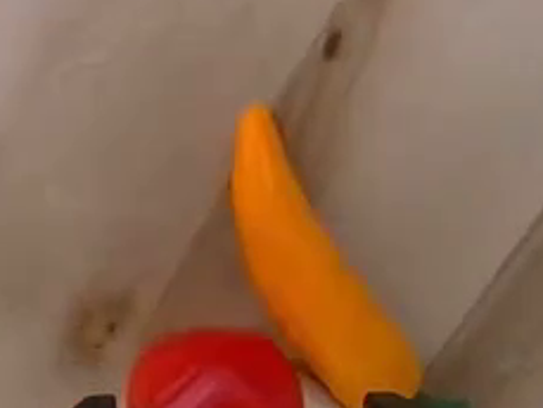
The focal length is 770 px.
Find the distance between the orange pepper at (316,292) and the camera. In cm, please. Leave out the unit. 11.5
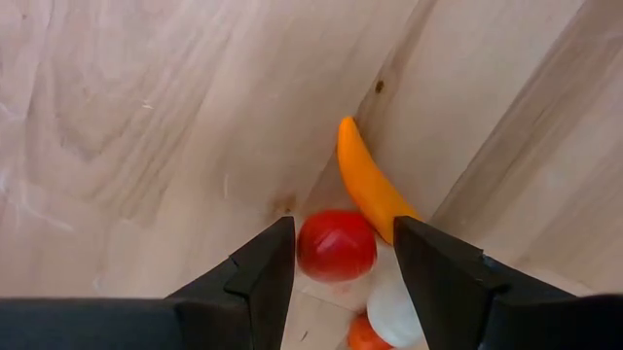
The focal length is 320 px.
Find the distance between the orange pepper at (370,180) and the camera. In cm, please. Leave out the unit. 10.5
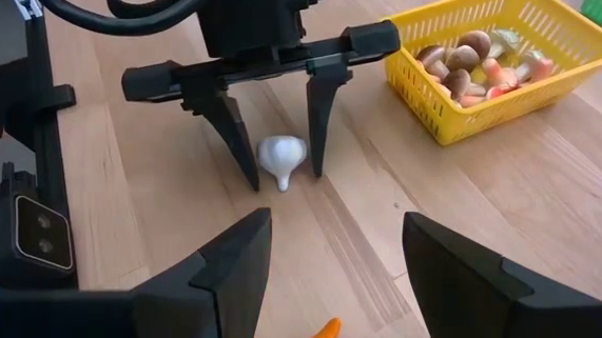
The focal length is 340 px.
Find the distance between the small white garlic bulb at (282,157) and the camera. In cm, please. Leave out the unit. 23.5
